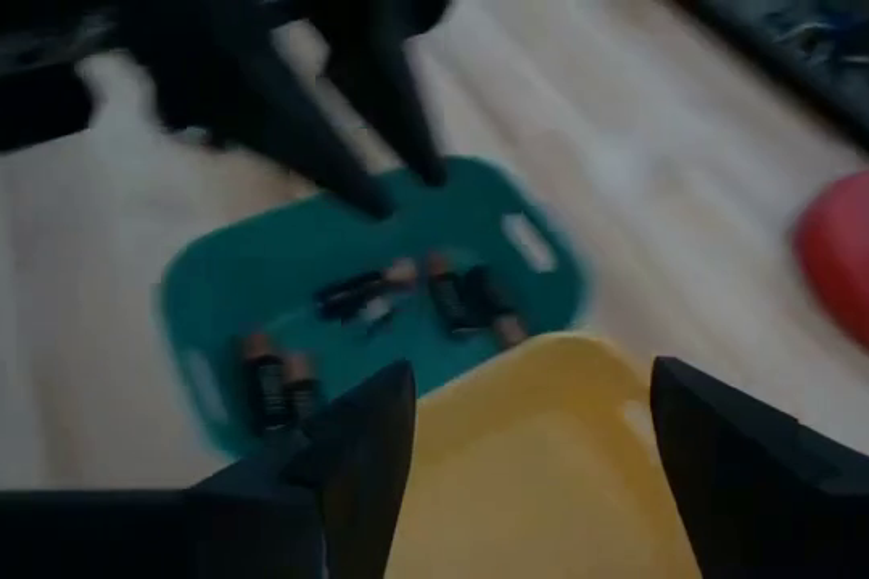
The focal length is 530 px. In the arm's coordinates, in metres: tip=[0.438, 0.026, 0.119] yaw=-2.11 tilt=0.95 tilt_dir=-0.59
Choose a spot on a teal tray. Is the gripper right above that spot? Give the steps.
Teal tray: pixel (242, 280)
Going straight down, the gripper lands at: (475, 507)
Offset right in the picture ≈ -0.103 m
Offset up in the picture ≈ 0.082 m
Picture right, in the arm's axes = (cos(yaw), sin(yaw)) = (cos(-2.11), sin(-2.11)) = (-0.513, -0.858)
Picture up, in the arm's axes = (-sin(yaw), cos(yaw)) = (0.858, -0.513)
Move = offset right × picture right + offset up × picture up = -0.103 × (-0.513, -0.858) + 0.082 × (0.858, -0.513) = (0.123, 0.046) m
New position = tip + move = (0.438, 0.026) + (0.123, 0.046) = (0.561, 0.072) m
Length of the move = √(0.123² + 0.046²) = 0.131 m
Lined up (within 0.02 m)? 0.131 ≥ 0.02, so no
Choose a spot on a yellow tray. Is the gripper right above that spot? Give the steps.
Yellow tray: pixel (539, 499)
Going straight down, the gripper lands at: (475, 507)
Offset right in the picture ≈ 0.027 m
Offset up in the picture ≈ 0.005 m
Picture right, in the arm's axes = (cos(yaw), sin(yaw)) = (cos(-2.11), sin(-2.11)) = (-0.513, -0.858)
Picture up, in the arm's axes = (-sin(yaw), cos(yaw)) = (0.858, -0.513)
Move = offset right × picture right + offset up × picture up = 0.027 × (-0.513, -0.858) + 0.005 × (0.858, -0.513) = (-0.010, -0.026) m
New position = tip + move = (0.438, 0.026) + (-0.010, -0.026) = (0.428, 0.000) m
Length of the move = √((-0.010)² + (-0.026)²) = 0.028 m
Lined up (within 0.02 m)? 0.028 ≥ 0.02, so no
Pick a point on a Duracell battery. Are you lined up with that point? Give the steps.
Duracell battery: pixel (271, 410)
Going straight down, the gripper lands at: (475, 507)
Offset right in the picture ≈ -0.086 m
Offset up in the picture ≈ 0.033 m
Picture right, in the arm's axes = (cos(yaw), sin(yaw)) = (cos(-2.11), sin(-2.11)) = (-0.513, -0.858)
Picture up, in the arm's axes = (-sin(yaw), cos(yaw)) = (0.858, -0.513)
Move = offset right × picture right + offset up × picture up = -0.086 × (-0.513, -0.858) + 0.033 × (0.858, -0.513) = (0.072, 0.057) m
New position = tip + move = (0.438, 0.026) + (0.072, 0.057) = (0.510, 0.083) m
Length of the move = √(0.072² + 0.057²) = 0.092 m
Lined up (within 0.02 m)? 0.092 ≥ 0.02, so no
